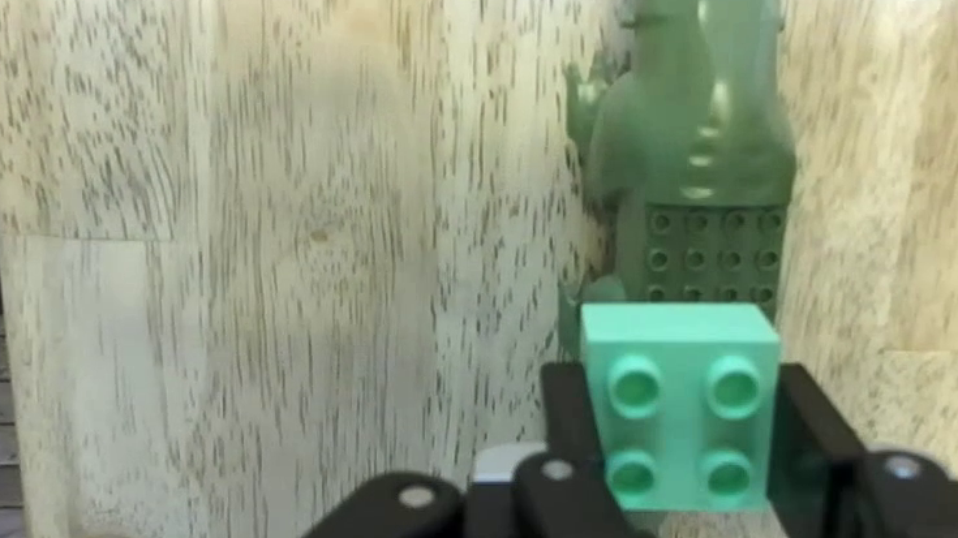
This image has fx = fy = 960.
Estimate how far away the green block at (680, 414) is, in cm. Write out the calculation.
Real size ≈ 3.6 cm
Endpoints: (680, 304), (680, 509)
Size in the image = 509 − 304 = 205 px
Distance from the camera = focal length × real size / size in the image = 960 × 3.6 / 205 = 16.9 cm
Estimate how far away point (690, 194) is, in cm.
19.3
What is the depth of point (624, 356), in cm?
15.9
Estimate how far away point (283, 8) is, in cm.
22.6
